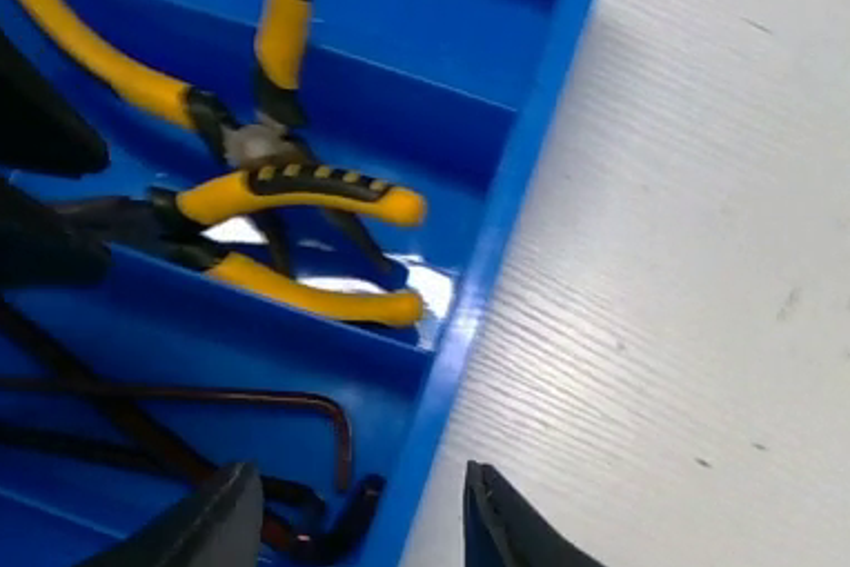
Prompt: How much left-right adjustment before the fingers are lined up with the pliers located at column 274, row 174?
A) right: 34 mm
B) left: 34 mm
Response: B) left: 34 mm

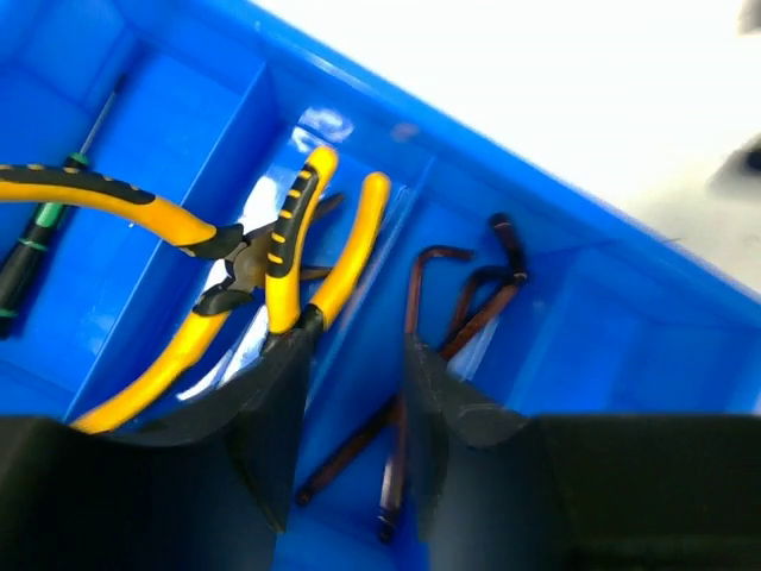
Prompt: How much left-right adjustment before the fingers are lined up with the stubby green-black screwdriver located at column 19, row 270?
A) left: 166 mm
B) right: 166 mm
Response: A) left: 166 mm

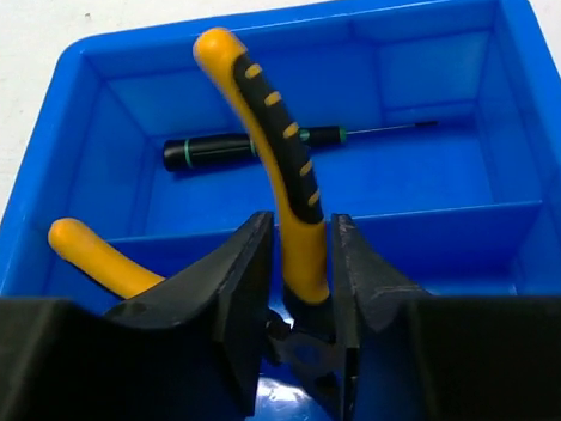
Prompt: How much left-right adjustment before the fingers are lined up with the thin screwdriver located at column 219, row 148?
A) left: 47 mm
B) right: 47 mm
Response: A) left: 47 mm

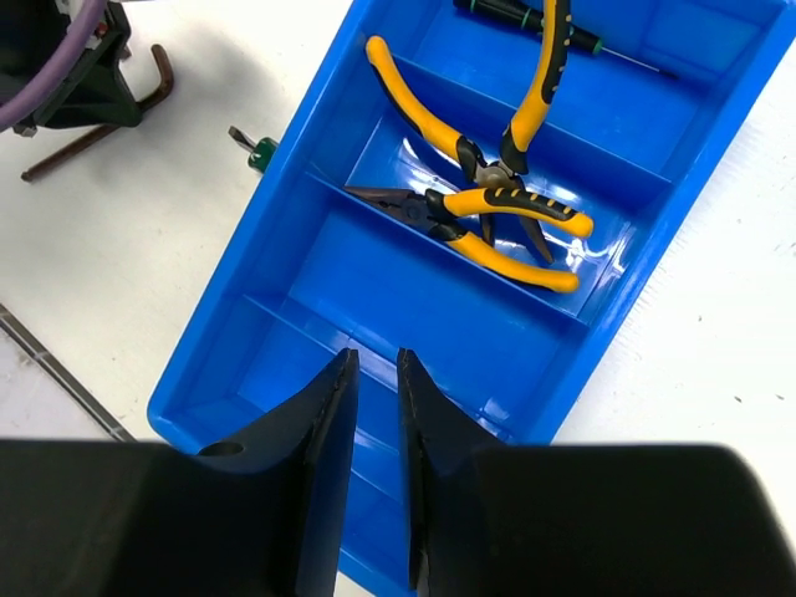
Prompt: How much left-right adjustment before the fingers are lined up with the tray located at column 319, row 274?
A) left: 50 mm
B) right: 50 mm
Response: A) left: 50 mm

